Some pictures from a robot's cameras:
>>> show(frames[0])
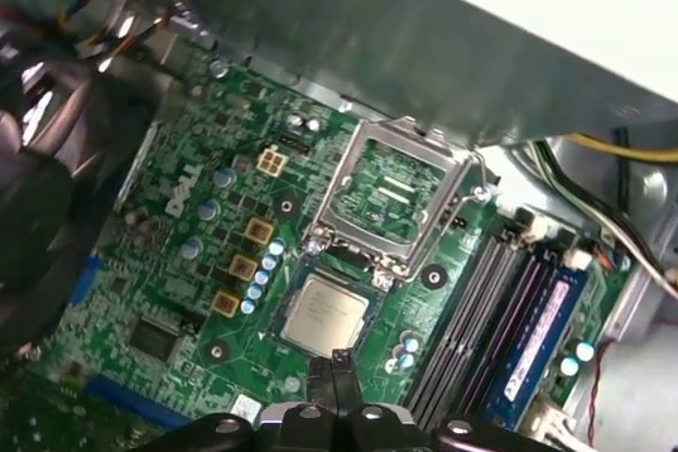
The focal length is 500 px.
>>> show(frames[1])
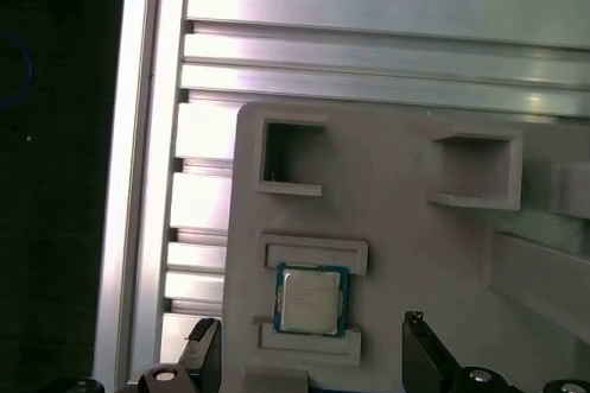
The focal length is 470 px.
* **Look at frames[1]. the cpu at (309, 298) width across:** 3.7 cm
